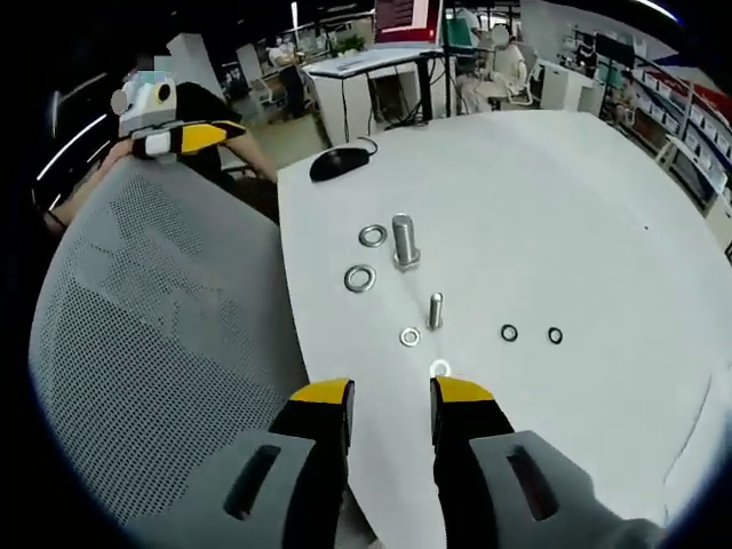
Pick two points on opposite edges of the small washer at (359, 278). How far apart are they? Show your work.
Physical size ≈ 3.6 cm
Edges: (344, 278), (375, 278)
Size in the image = 375 − 344 = 31 px
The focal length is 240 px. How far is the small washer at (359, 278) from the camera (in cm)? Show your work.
Depth = focal length × physical size / size in the image = 240 × 3.6 / 31 = 27.9 cm
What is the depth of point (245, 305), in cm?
24.1
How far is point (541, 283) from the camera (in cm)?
23.0
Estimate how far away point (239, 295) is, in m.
0.240
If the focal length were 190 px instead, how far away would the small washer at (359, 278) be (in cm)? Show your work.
Depth = focal length × physical size / size in the image = 190 × 3.6 / 31 = 22.1 cm
